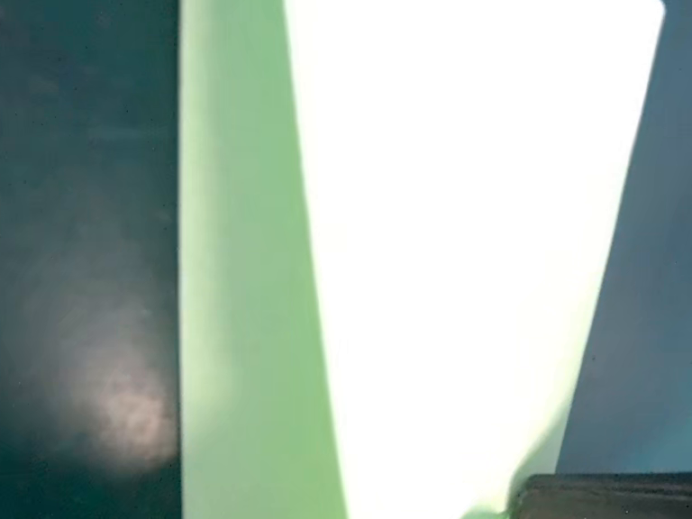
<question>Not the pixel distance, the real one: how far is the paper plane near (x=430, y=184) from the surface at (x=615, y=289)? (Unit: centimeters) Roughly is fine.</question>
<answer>Roughly 7 centimeters.</answer>
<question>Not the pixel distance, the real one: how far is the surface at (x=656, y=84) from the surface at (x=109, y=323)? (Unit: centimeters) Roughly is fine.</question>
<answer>Roughly 12 centimeters.</answer>
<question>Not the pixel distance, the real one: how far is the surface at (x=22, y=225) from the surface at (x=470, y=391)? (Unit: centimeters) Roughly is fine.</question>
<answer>Roughly 8 centimeters.</answer>
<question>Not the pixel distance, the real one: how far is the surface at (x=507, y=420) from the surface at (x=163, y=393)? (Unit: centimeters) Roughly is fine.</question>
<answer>Roughly 8 centimeters.</answer>
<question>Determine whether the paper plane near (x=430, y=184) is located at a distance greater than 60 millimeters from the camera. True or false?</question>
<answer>true</answer>
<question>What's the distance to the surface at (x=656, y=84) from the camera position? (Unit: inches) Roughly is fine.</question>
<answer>It's about 5 inches away.</answer>
